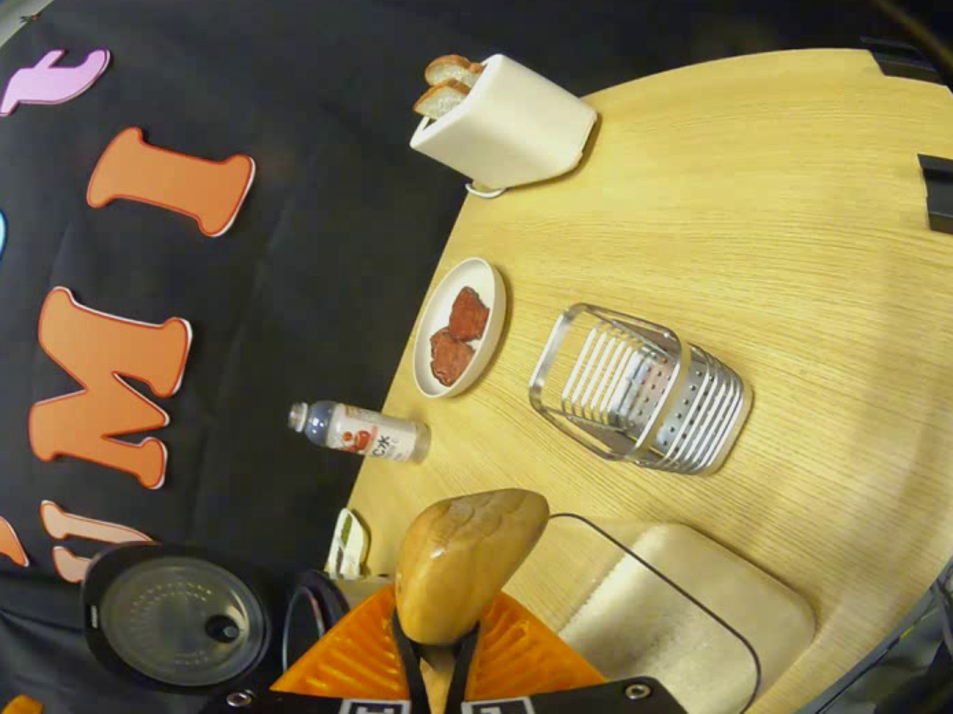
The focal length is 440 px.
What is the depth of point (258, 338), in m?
0.73
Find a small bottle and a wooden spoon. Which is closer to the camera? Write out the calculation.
Small bottle: pixel (361, 430), depth ~ 55.0 cm
Wooden spoon: pixel (463, 560), depth ~ 9.4 cm
Depths: 9.4 < 55.0
Closer to the camera: wooden spoon
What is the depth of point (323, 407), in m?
0.55
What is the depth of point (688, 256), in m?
0.29
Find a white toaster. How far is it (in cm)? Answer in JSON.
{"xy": [506, 125], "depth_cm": 37.1}
